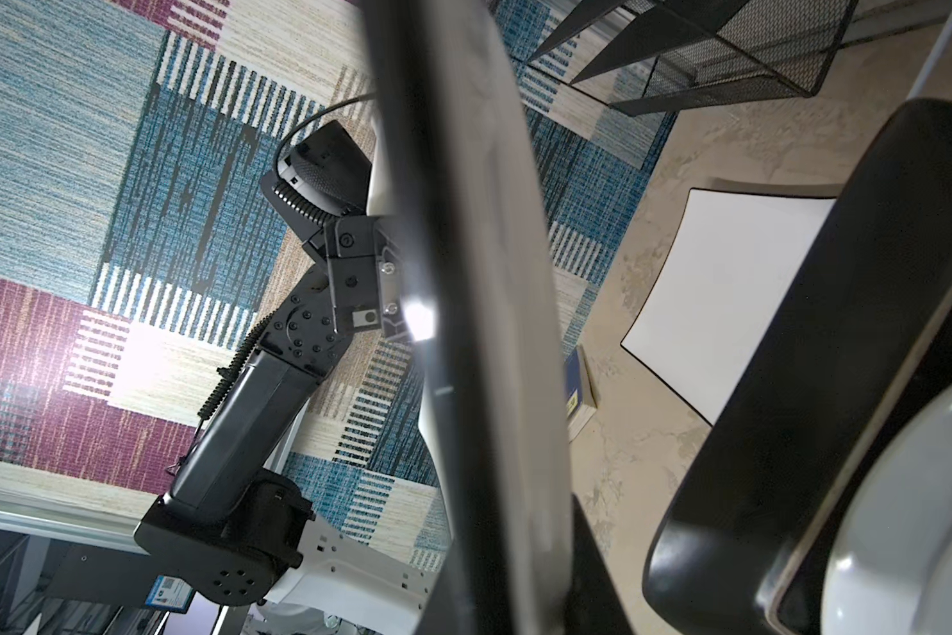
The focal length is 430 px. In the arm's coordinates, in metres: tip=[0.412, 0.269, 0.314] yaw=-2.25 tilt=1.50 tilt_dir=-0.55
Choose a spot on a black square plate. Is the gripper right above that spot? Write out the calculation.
Black square plate: at (846, 361)
Spot straight below the gripper: (863, 624)
Offset right in the picture ≈ 0.046 m (as if seen from straight overhead; perspective puts the point's pixel left of the landing spot)
Offset up in the picture ≈ 0.050 m
Picture right, in the arm's axes = (cos(yaw), sin(yaw)) = (cos(-2.25), sin(-2.25)) = (-0.628, -0.778)
Picture up, in the arm's axes = (-sin(yaw), cos(yaw)) = (0.778, -0.628)
Move = offset right · picture right + offset up · picture up = 0.046 · (-0.628, -0.778) + 0.050 · (0.778, -0.628) = (0.010, -0.067) m
Goal = tip + move = (0.412, 0.269) + (0.010, -0.067) = (0.422, 0.202) m
Distance to move = √(0.010² + (-0.067)²) = 0.068 m
Lined up (within 0.02 m)? 0.068 ≥ 0.02, so no
